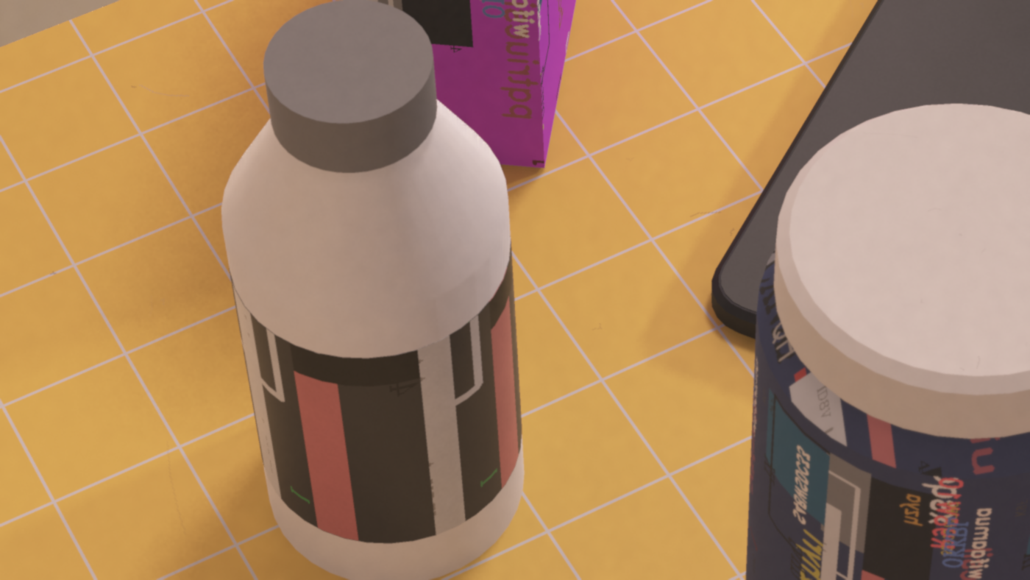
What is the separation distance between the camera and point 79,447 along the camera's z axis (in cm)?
63.5

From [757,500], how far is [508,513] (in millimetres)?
114

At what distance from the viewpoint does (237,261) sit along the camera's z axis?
1.807 feet

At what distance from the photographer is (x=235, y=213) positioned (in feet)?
1.810

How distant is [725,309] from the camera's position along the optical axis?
0.643 meters

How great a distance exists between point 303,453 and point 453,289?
0.186 feet

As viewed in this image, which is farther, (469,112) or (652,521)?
(469,112)

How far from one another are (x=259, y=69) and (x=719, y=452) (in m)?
0.153

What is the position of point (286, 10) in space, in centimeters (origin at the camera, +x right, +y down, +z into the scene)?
(-5.4, -6.6, 71.4)

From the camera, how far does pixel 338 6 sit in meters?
0.537

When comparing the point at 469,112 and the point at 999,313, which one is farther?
the point at 469,112

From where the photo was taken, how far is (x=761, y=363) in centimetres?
48.3

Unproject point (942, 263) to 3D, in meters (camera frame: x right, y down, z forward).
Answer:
(0.066, -0.004, 0.463)

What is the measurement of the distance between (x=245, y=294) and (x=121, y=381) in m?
0.097

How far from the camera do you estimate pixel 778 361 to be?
18.71 inches

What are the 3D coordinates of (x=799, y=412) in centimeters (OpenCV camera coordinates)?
(4.5, 1.9, 47.1)

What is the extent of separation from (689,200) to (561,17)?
0.172ft

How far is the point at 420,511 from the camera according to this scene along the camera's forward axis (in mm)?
591

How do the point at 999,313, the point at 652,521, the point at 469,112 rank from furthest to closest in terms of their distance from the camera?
the point at 469,112 → the point at 652,521 → the point at 999,313

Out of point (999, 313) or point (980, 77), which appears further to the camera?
point (980, 77)

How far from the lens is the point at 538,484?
24.58 inches

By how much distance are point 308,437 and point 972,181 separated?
0.159m

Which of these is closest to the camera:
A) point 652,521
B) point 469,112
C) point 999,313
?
point 999,313
